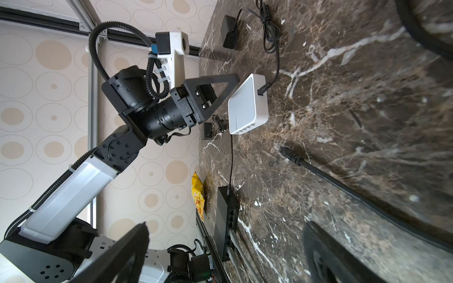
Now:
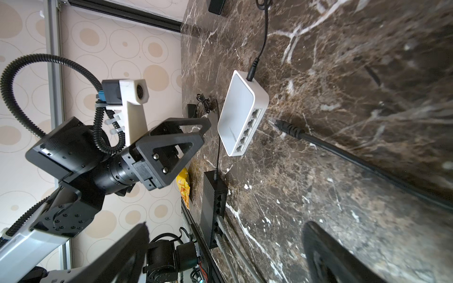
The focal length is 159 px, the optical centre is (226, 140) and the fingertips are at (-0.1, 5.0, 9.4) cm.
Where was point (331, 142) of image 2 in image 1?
[326, 170]
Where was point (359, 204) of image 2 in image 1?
[350, 226]
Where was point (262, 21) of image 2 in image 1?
[268, 60]
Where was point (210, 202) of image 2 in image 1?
[223, 216]
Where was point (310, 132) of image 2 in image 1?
[309, 159]
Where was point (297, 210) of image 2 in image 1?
[300, 228]
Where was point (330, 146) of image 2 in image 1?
[325, 174]
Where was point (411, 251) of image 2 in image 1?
[392, 271]
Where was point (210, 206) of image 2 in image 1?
[223, 220]
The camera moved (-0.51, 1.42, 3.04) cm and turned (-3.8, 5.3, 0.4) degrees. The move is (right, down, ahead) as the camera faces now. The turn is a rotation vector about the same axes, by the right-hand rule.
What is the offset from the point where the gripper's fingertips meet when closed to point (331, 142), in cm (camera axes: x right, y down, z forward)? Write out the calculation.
Match in image 1: (326, 170)
Lens distortion: small
Corrected for the turn = (326, 170) rotated by (3.8, -5.3, -0.4) degrees = (306, 157)
Disparity in x = 306 − 331 = -25 px
Pixels from centre = 306 − 226 = 80 px
Depth = (focal length × move right − pixels from centre × move ahead) ÷ disparity = (159 × (-0.51) − 80 × 3.04) ÷ (-25) = (-81.09 − 243.2) ÷ (-25) = -324.29 ÷ (-25) = 13.0 cm
Right of the camera = (x − centre x) × depth ÷ focal length = (331 − 226) × 13.0 ÷ 159 = 8.6 cm
Down from the camera = (y − centre y) × depth ÷ focal length = (142 − 140) × 13.0 ÷ 159 = 0.2 cm
From the fingertips = (right, down, depth) − fingertips = (8.6, 0.2, 13.0) − (-0.1, 5.0, 9.4) = (8.7, -4.8, 3.6) cm
Between the fingers? no
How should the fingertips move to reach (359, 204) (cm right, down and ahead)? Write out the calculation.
Match in image 1: (350, 226)
Lens distortion: small
Corrected for the turn = (350, 226) rotated by (3.8, -5.3, -0.4) degrees = (325, 207)
Disparity in x = 325 − 359 = -34 px
Pixels from centre = 325 − 226 = 99 px
Depth = (focal length × move right − pixels from centre × move ahead) ÷ disparity = (159 × (-0.51) − 99 × 3.04) ÷ (-34) = (-81.09 − 300.96) ÷ (-34) = -382.05 ÷ (-34) = 11.2 cm
Right of the camera ≈ 9.4 cm
Down from the camera ≈ 4.3 cm
From the fingertips = (right, down, depth) − fingertips = (9.4, 4.3, 11.2) − (-0.1, 5.0, 9.4) = (9.5, -0.7, 1.8) cm
Between the fingers? no
